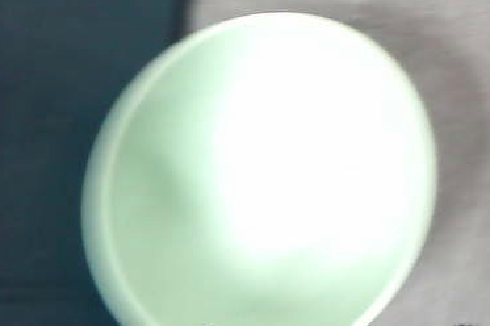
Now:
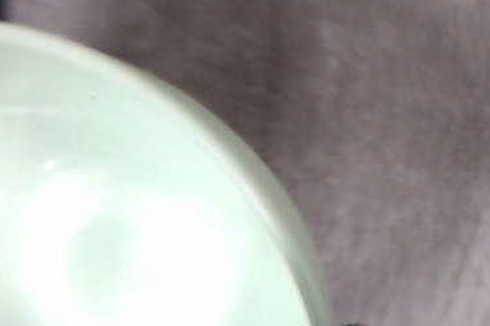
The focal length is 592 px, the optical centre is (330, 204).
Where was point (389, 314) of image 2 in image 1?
[438, 261]
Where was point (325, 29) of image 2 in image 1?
hidden
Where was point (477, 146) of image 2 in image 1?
out of view
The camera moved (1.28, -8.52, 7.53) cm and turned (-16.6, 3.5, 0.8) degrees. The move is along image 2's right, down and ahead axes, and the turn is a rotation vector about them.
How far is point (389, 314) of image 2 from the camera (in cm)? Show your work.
Match in image 1: (438, 261)
Lens distortion: small
Without the rotation = (438, 261) rotated by (16.6, -3.5, -0.8) degrees = (402, 87)
Parallax in y = 87 - 314 = -227 px
Pixels from centre = 87 - 204 = -117 px
Depth = (focal length × move down - pixels from centre × move ahead) / parallax = (592 × (-8.52) - (-117) × 7.53) / (-227) = (-5043.84 - (-881.01)) / (-227) = -4162.83 / (-227) = 18.3 cm
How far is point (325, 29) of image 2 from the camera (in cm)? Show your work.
Match in image 1: hidden, so can't triangulate
Depth by eye ≈ 17.6 cm
